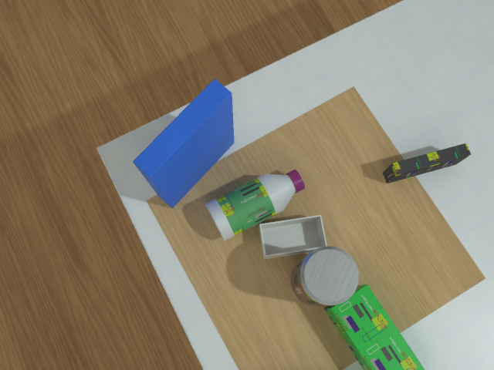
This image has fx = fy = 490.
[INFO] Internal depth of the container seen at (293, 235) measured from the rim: 3.3 cm
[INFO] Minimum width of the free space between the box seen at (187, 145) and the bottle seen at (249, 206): 3.6 cm
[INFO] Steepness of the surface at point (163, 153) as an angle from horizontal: 0°
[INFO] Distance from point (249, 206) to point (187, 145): 13.2 cm
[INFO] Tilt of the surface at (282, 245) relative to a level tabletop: 0°
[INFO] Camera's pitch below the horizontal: 76°
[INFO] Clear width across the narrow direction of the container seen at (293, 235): 4.0 cm
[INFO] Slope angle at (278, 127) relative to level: 4°
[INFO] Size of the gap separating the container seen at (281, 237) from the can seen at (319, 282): 0.6 cm
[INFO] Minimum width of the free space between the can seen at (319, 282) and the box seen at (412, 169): 14.0 cm
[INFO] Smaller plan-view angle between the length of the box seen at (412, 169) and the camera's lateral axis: 16°
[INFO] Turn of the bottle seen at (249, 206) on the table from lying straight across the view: 28°
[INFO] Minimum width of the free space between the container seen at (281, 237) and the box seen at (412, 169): 11.3 cm
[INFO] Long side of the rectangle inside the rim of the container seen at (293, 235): 7.9 cm
